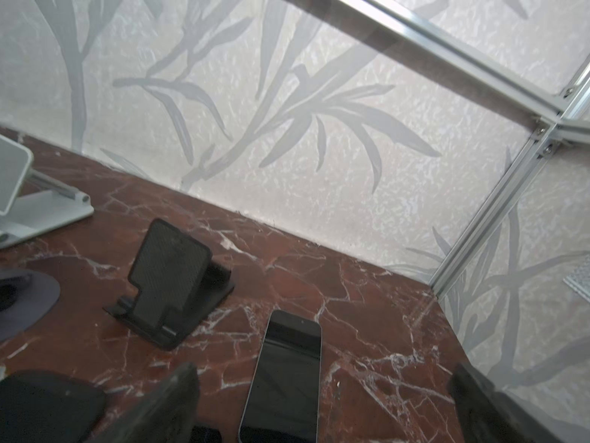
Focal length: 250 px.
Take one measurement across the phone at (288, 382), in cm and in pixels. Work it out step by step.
Actual span ≈ 7.2 cm
Endpoints: (252, 380), (319, 384)
Apparent span = √((319 - 252)² + (384 - 380)²) = 67 px
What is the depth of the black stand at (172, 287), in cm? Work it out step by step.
Actual span ≈ 10.4 cm
Endpoints: (143, 337), (200, 242)
Apparent span = √((200 - 143)² + (337 - 242)²) = 111 px
Depth = focal length × actual span / apparent span = 250 × 10.4 / 111 = 23.4 cm
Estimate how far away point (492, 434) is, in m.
0.07
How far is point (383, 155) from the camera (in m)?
0.51
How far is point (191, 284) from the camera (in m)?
0.24
